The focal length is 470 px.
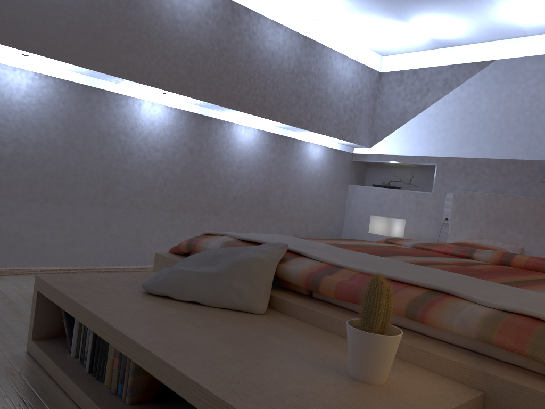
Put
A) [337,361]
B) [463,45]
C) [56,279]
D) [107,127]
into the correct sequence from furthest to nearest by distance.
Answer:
[463,45] > [107,127] > [56,279] > [337,361]

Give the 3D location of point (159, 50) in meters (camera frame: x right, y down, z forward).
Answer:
(-0.80, -1.09, 3.34)

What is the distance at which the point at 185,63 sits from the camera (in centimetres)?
349

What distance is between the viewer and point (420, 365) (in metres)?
1.36

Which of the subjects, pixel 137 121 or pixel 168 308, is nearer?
pixel 168 308

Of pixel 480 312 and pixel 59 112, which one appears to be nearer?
pixel 480 312

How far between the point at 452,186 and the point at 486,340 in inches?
134

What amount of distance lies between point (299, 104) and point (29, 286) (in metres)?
2.69

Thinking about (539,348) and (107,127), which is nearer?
(539,348)

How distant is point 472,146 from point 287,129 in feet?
5.67

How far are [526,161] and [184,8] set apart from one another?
3.05 meters

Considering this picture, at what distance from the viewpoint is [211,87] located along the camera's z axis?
145 inches

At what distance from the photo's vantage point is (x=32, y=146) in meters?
3.04

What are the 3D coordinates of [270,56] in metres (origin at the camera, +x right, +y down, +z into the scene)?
(-0.02, -1.27, 4.05)

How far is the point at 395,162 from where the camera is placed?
4942mm

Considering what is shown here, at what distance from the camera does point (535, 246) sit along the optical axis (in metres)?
3.83

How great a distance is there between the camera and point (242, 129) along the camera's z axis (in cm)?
421

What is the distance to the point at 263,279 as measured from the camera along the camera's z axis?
1.77 metres

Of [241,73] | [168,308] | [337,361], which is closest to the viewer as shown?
[337,361]

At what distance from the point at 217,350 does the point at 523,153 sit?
3697mm

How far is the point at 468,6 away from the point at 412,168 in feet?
6.08

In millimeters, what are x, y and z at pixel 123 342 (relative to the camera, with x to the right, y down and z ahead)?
(-412, 382, 1304)

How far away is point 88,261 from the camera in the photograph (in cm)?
337
